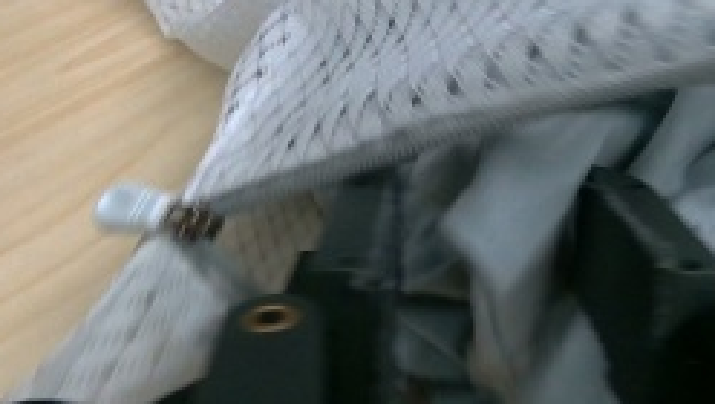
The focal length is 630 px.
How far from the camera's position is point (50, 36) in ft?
0.822

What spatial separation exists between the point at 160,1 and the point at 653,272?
22.3cm

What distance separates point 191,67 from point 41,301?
4.01 inches

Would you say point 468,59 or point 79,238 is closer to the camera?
point 468,59

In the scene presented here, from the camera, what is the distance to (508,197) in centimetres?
9.6

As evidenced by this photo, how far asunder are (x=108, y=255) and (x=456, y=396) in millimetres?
114

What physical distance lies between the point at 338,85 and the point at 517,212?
0.037 metres

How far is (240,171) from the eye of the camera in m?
0.110

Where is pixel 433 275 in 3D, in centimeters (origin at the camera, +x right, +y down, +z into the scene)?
(1.4, 1.3, 11.5)

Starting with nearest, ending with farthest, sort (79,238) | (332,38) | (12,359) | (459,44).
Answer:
(459,44) < (332,38) < (12,359) < (79,238)

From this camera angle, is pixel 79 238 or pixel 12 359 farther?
pixel 79 238

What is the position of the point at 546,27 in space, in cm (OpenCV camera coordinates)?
(2.5, -2.4, 8.1)

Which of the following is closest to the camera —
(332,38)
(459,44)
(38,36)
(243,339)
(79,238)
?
(243,339)

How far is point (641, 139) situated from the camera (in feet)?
0.341

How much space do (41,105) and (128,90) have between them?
0.028 m

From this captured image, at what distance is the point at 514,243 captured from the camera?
0.096m

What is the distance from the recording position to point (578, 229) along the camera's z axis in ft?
0.328

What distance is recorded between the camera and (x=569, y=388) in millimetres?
97

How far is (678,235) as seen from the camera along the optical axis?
7.7cm

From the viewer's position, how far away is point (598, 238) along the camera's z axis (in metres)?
0.090

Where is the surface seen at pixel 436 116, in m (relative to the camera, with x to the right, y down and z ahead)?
(0.011, -0.012, 0.087)

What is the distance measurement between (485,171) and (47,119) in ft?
0.593

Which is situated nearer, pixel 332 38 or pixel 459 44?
pixel 459 44
